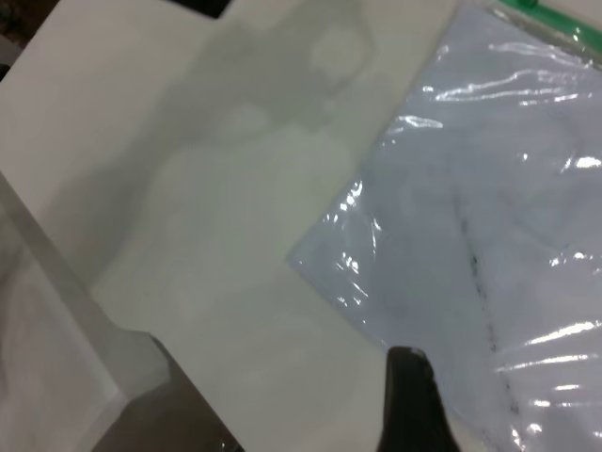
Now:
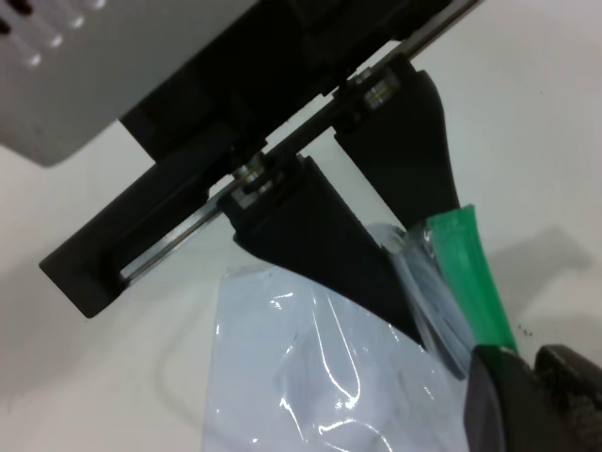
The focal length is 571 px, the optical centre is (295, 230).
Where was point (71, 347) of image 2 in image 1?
[193, 224]
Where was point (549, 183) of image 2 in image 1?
out of view
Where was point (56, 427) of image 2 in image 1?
[209, 275]
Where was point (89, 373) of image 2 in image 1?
[217, 233]
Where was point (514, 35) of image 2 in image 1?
out of view
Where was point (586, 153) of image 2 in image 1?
out of view
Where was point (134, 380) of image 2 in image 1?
[255, 224]
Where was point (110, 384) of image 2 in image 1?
[237, 234]
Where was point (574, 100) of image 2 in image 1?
out of view
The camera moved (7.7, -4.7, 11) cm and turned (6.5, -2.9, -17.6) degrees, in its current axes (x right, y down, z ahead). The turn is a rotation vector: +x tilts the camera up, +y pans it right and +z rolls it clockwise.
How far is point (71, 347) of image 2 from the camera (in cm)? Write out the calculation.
In image 1: (193, 224)
Lens distortion: small
With the camera's turn undone = (193, 224) rotated by (-6.5, 2.9, 17.6) degrees = (219, 262)
Disparity in x = 219 - 71 = 148 px
Pixels from centre = 219 - 295 = -76 px
Depth = (focal length × move right - pixels from centre × move ahead) / disparity = (571 × 7.7 - (-76) × 11) / 148 = (4396.7 - (-836)) / 148 = 5232.7 / 148 = 35.4 cm
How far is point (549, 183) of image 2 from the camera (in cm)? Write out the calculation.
In image 1: out of view, so can't triangulate
Estimated depth ≈ 28.5 cm
